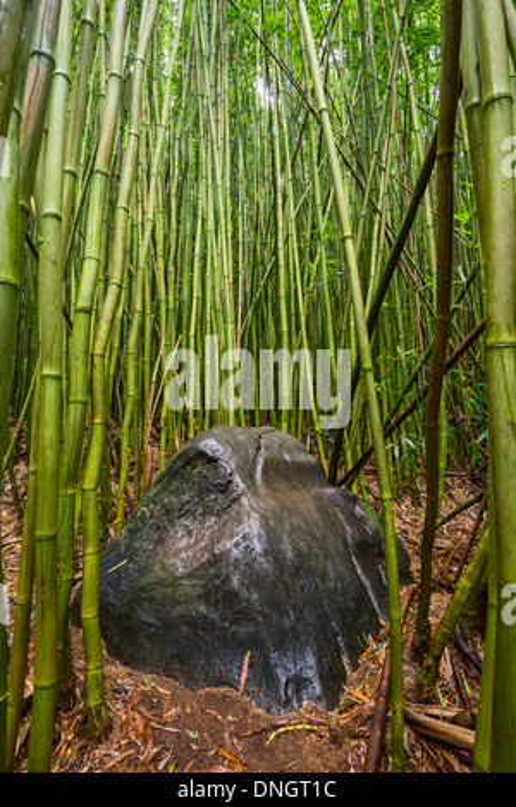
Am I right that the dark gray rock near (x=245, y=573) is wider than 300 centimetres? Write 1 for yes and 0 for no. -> 0
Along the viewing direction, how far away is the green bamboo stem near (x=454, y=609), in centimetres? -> 147 centimetres
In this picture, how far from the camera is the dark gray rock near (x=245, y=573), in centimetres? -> 169 centimetres
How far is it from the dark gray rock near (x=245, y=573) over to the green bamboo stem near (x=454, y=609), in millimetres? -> 647 millimetres
